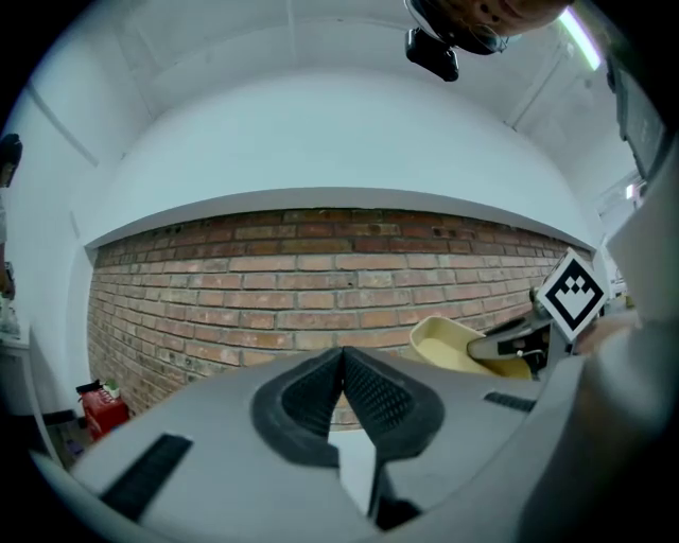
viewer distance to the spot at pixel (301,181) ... 398 mm
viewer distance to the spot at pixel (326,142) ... 449 mm
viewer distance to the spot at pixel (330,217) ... 532 mm
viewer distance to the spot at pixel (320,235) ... 513 mm
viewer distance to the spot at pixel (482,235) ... 551 mm
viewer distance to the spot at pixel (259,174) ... 404 mm
